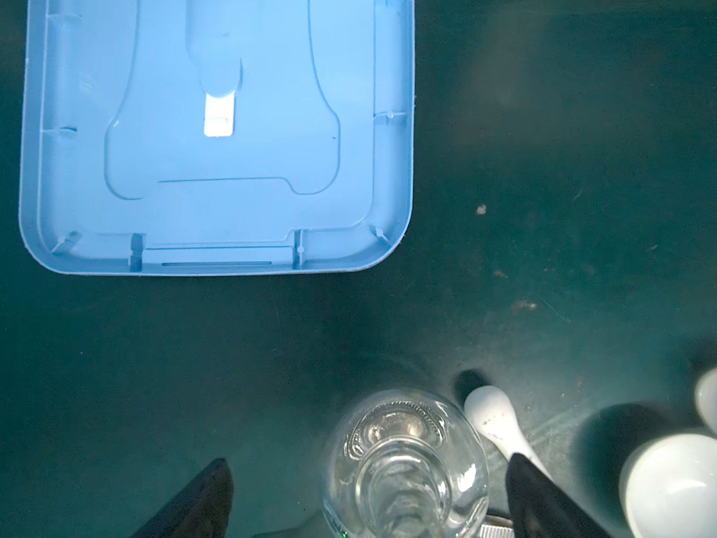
The blue lid at (218, 122) doesn't move. Which direction in the frame, up or down, does the small white cup at (690, 492) have to travel to reach it?
Up
Which sideways move, left or right, lines the gripper up with the small white cup at (690, 492)?
Right
Moving the blue lid at (218, 122) toward the small white cup at (690, 492): is that a move to the left or to the right in this view?
Right
